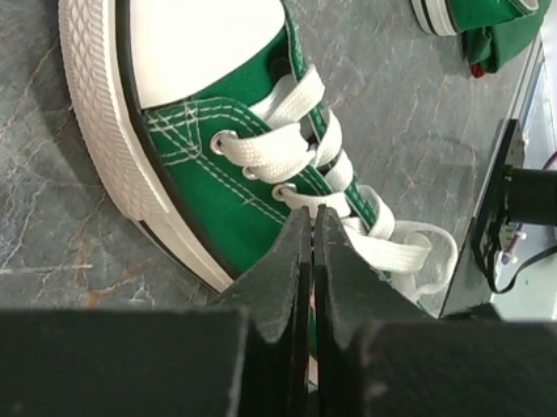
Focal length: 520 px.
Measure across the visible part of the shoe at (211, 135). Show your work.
Physical span ≈ 8.4 cm
Edge pixels: (114, 202), (312, 67)
Span in pixels = √((312 - 114)² + (202 - 67)²) = 240 px
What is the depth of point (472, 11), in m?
0.368
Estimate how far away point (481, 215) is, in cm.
53.7
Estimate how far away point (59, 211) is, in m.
0.163
